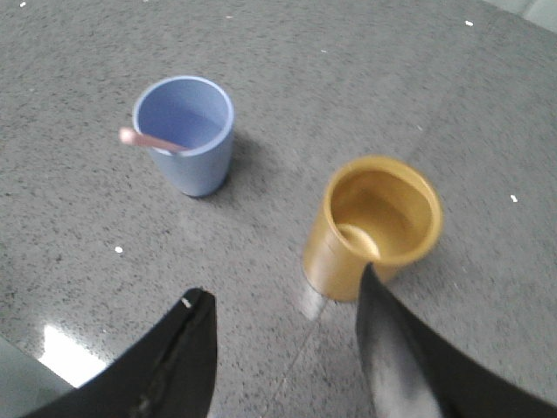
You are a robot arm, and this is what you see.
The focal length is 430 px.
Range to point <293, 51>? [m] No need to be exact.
0.52 m
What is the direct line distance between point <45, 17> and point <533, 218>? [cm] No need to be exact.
60 cm
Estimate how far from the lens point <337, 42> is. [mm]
530 mm
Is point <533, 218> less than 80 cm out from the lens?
yes
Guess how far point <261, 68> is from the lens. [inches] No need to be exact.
20 in
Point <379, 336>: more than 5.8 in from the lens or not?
no
